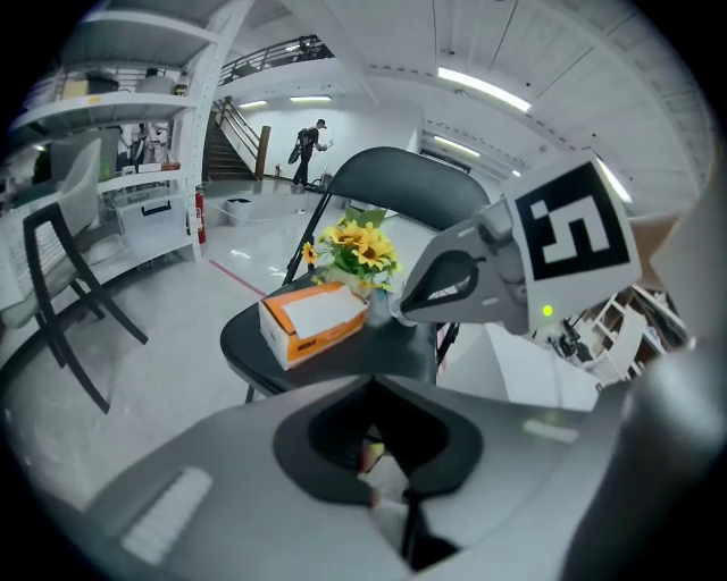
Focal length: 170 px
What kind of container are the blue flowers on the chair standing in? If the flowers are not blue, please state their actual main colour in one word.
Yellow

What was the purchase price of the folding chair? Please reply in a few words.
The photo cannot show that.

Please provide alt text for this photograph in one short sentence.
A gripper reaches towards a black folding chair holding a box and a bunch of flowers in a large indoor space.

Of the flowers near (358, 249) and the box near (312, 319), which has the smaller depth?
The box.

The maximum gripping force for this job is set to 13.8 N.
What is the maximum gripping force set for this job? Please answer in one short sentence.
The maximum gripping force is set to 13.8 N.

